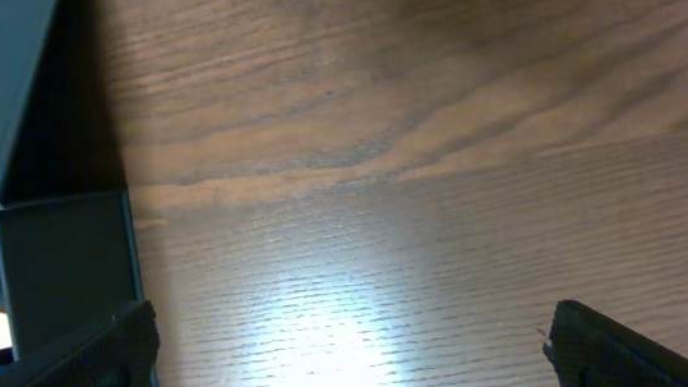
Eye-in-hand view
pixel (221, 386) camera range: 260 mm
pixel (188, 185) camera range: 249 mm
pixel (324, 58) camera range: 227 mm
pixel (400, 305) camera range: 236 mm
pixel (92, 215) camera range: 232 mm
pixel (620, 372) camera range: 71 mm
